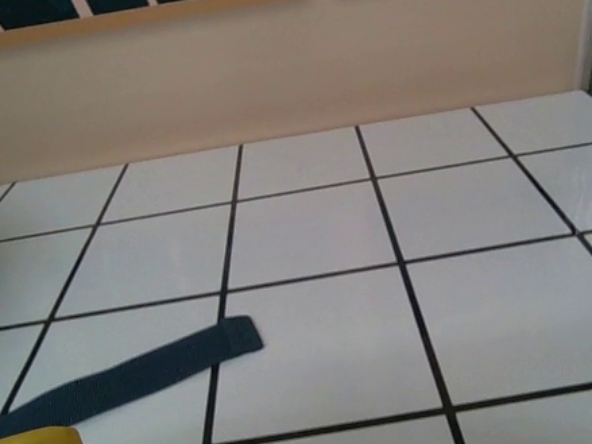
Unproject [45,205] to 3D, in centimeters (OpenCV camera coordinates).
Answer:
(-19.5, -1.2, 43.0)

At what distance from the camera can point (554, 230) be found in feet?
0.967

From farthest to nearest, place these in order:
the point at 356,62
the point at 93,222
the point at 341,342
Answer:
the point at 356,62 → the point at 93,222 → the point at 341,342

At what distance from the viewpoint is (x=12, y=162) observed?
0.507m

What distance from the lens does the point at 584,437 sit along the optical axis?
7.33 inches

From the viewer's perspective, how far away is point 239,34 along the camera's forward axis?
459 mm

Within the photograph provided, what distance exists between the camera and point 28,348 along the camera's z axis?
289 millimetres

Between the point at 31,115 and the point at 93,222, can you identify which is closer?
the point at 93,222

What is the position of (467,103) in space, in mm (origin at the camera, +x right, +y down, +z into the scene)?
(159, -109, 490)

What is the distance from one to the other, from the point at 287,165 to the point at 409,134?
102 mm

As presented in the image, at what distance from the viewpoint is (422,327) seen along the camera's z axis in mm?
249

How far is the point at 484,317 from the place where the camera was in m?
0.247

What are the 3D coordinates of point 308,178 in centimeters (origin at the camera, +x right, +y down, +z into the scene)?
(1.0, -3.1, 39.4)

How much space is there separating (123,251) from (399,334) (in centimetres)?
19.6

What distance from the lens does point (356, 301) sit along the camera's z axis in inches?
10.78

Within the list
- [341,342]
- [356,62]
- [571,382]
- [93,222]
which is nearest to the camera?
[571,382]

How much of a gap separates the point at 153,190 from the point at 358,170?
15.9 cm

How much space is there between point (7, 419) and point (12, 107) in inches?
12.76

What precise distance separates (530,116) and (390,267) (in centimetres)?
21.9

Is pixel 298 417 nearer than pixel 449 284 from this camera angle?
Yes

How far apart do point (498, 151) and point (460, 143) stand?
0.031m

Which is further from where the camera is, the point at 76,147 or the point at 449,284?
the point at 76,147

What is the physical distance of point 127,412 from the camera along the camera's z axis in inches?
9.39
